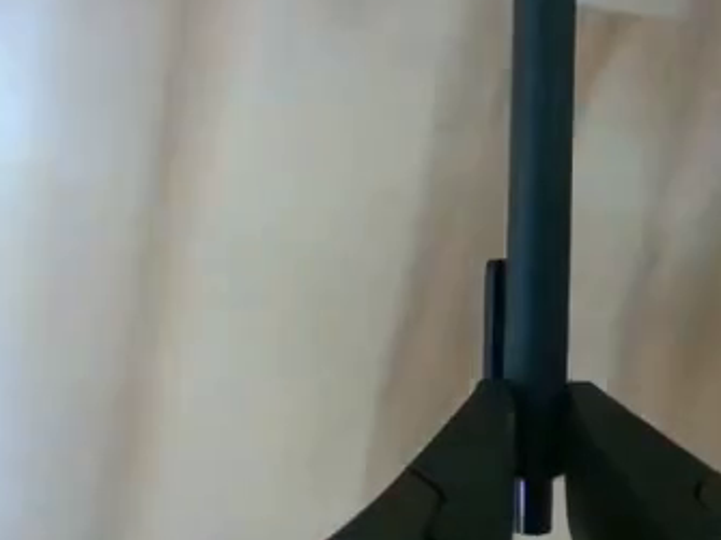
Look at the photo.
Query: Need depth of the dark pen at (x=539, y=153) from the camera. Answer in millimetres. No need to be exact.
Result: Approximately 100 millimeters
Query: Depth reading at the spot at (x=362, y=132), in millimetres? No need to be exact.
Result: Approximately 140 millimeters
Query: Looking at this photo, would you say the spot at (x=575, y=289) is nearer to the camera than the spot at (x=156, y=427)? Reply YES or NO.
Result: YES
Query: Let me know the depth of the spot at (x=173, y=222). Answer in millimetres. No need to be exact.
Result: Approximately 151 millimeters
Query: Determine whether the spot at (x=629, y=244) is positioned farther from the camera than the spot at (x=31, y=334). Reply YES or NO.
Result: NO
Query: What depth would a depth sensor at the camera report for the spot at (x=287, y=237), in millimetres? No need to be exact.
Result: Approximately 144 millimeters
